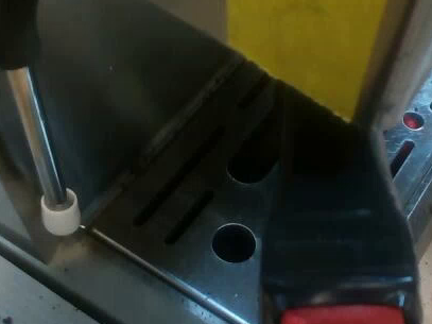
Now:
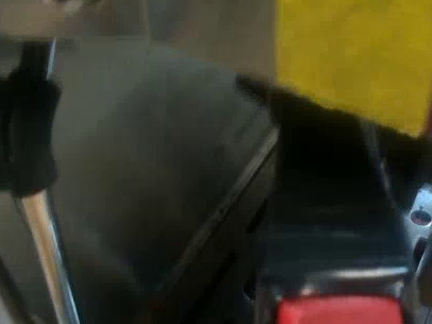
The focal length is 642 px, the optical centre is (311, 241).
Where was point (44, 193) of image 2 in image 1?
[27, 68]
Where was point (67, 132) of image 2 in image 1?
[56, 1]
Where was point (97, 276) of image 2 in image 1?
[81, 138]
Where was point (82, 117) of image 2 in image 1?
out of view
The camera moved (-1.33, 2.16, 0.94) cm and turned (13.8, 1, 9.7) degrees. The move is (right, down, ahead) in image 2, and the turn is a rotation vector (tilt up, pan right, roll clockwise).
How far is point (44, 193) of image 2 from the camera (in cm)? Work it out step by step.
Match in image 1: (27, 68)
Lens distortion: small
Corrected for the turn = (27, 68) rotated by (-13.8, -1, -9.7) degrees = (9, 275)
Shift in y = 275 − 193 = 82 px
Pixels from centre = 275 − 241 = 34 px
Depth = (focal length × move down − pixels from centre × move ahead) / shift = (642 × 2.16 − 34 × 0.94) / 82 = (1386.72 − 31.96) / 82 = 1354.76 / 82 = 16.5 cm
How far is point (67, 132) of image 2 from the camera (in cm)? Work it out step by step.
Match in image 1: (56, 1)
Lens distortion: small
Corrected for the turn = (56, 1) rotated by (-13.8, -1, -9.7) degrees = (33, 208)
Shift in y = 208 − 132 = 76 px
Pixels from centre = 208 − 241 = -33 px
Depth = (focal length × move down − pixels from centre × move ahead) / shift = (642 × 2.16 − (-33) × 0.94) / 76 = (1386.72 − (-31.02)) / 76 = 1417.74 / 76 = 18.7 cm
